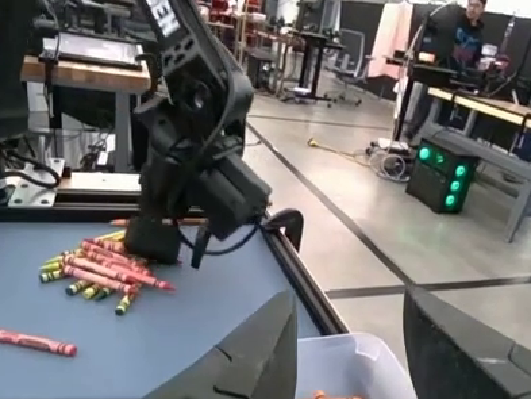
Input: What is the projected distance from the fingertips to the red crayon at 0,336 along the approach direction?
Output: 22.4 cm
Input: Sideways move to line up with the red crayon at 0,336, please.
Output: 27.6 cm to the left
